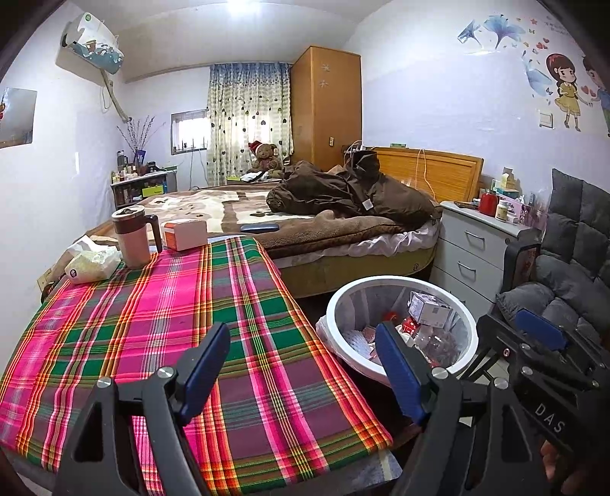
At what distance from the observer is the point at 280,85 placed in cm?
217.6

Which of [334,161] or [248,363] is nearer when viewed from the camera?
[248,363]

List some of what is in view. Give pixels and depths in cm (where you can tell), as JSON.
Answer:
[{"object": "white trash bin", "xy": [400, 324]}, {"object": "plaid tablecloth", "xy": [153, 324], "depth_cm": 28.7}]

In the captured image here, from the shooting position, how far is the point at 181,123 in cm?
211.6

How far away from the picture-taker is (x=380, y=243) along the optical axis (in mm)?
851

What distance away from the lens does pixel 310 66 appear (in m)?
1.640

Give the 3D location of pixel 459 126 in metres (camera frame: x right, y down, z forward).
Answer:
(0.960, -0.843, 1.009)

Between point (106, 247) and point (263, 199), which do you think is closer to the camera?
point (106, 247)

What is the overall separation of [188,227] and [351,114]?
2122mm

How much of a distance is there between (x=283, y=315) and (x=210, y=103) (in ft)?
9.042

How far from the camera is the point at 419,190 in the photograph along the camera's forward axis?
3.360 feet

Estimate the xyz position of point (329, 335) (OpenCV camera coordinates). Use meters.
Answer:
(0.035, 0.090, 0.288)

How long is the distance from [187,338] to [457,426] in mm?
305

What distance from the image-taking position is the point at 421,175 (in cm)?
131.8

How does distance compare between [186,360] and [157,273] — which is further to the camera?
[157,273]

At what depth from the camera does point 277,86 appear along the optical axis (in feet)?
7.139

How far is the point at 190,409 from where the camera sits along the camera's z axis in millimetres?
60

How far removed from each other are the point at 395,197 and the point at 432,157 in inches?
26.09
